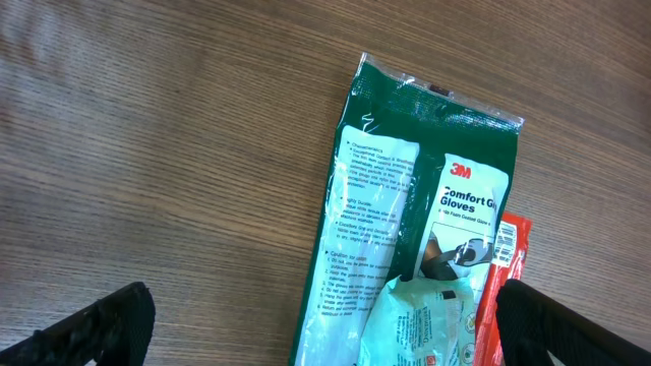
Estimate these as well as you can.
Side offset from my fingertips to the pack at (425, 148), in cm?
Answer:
right by 6.3
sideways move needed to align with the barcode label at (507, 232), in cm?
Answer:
right by 13.1
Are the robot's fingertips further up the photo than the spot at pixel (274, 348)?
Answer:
yes
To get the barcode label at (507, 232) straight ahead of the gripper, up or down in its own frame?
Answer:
down
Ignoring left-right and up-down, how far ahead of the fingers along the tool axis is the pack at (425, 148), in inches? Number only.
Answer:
5.1
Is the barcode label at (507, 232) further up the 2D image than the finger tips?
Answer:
yes
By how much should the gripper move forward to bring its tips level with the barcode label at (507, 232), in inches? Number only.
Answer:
5.1
